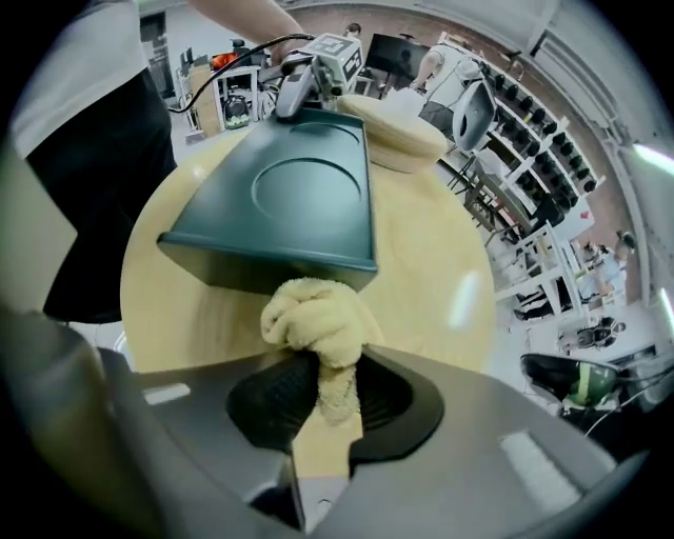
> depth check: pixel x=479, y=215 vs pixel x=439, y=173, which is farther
Ranking pixel x=479, y=215 and pixel x=439, y=173 by depth, the farther comes out as pixel x=439, y=173.
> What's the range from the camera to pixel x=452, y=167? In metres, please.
Relative to the camera, pixel x=452, y=167 sits at a depth of 2.21 meters.
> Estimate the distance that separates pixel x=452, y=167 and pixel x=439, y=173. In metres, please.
The vector from pixel x=452, y=167 to pixel x=439, y=173 has a length of 0.49 meters.
